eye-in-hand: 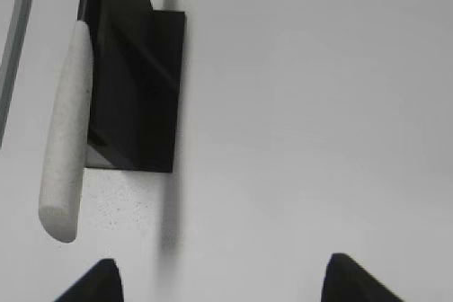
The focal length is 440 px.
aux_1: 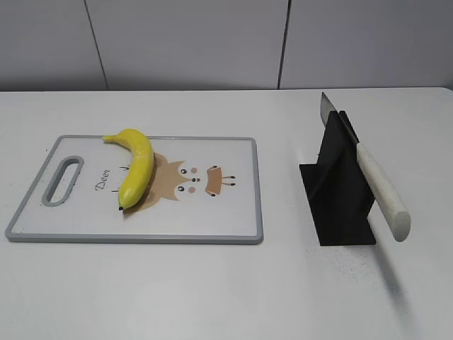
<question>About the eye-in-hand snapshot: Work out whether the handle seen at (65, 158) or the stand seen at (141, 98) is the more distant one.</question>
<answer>the stand</answer>
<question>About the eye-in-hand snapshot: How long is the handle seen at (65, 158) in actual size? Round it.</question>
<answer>about 13 centimeters</answer>
